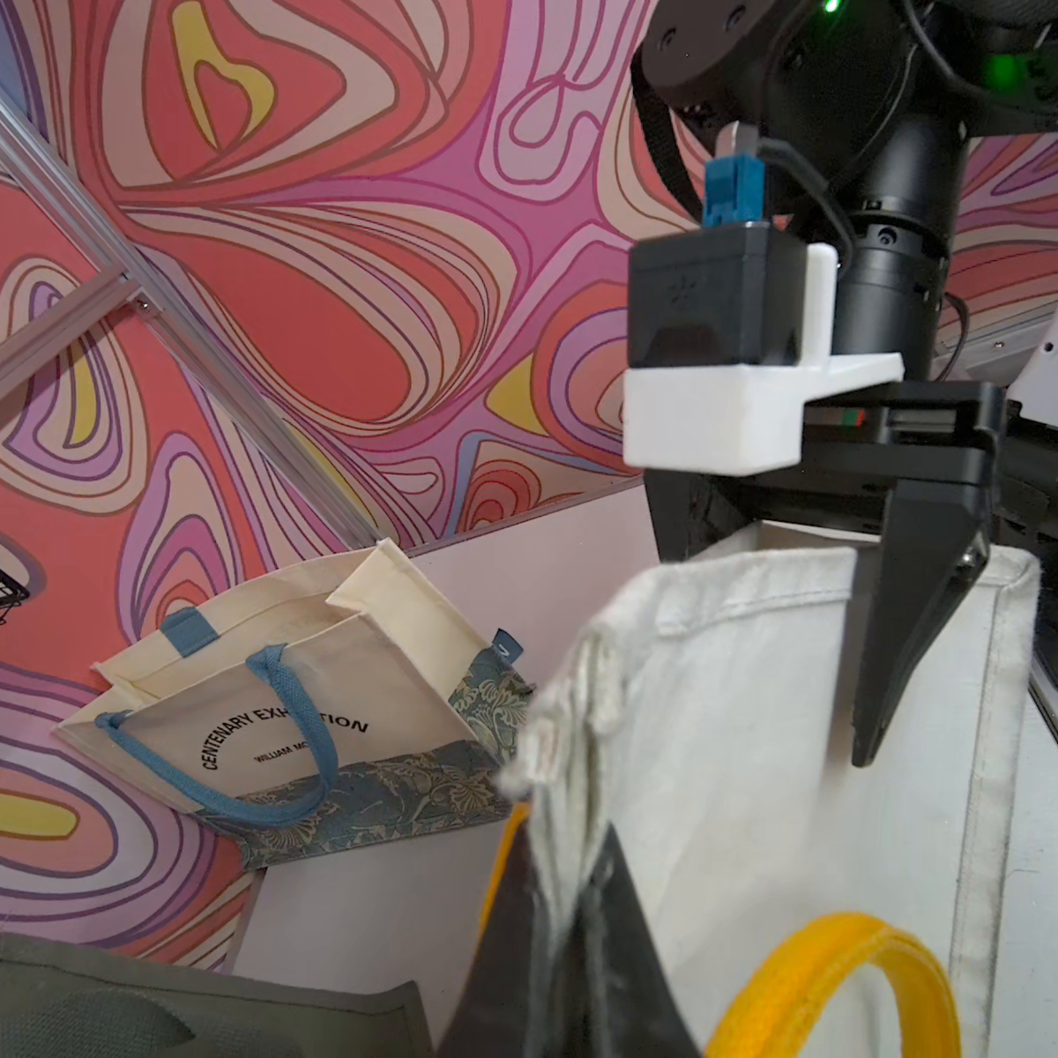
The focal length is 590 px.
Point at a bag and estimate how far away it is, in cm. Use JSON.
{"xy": [316, 711], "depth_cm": 44.9}
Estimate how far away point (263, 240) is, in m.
0.649
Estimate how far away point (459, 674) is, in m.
0.495
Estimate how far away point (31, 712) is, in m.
0.510
